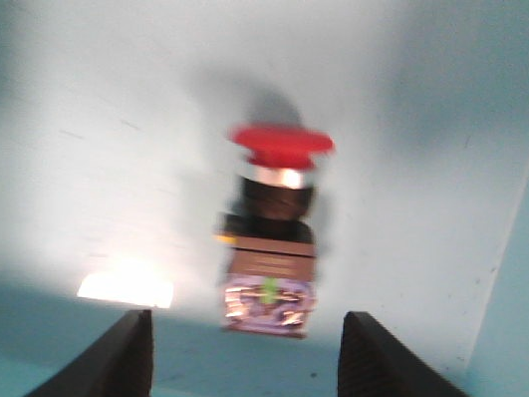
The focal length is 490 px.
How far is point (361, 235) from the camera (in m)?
0.22
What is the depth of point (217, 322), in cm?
23.0
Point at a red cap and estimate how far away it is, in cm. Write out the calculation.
Position in the image: (281, 147)
Edge pixels: (237, 143), (332, 150)
Span in pixels = √((332 − 237)² + (150 − 143)²) = 95 px
Real span ≈ 3.5 cm
Distance from the camera = focal length × real span ÷ span in pixels = 490 × 3.5 ÷ 95 = 18.1 cm
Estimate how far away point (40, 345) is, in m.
0.23
